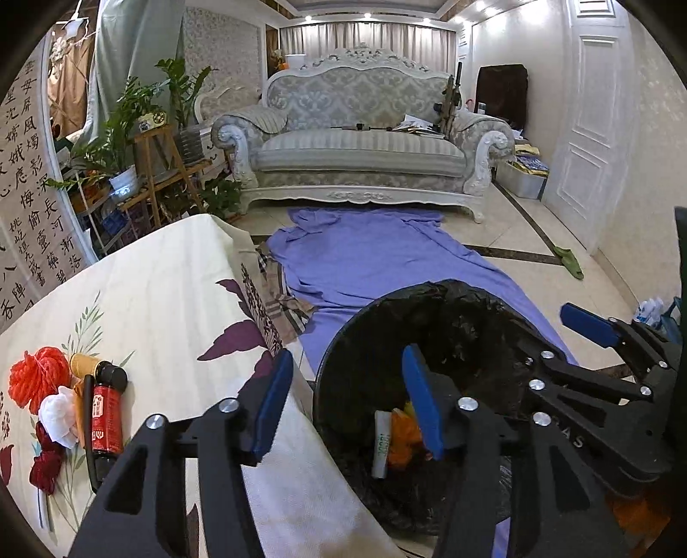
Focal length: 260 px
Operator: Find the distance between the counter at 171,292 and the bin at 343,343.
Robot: 0.178m.
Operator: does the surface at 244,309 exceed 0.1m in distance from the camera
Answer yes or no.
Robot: Yes.
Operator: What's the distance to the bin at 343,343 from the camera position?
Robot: 0.261m.
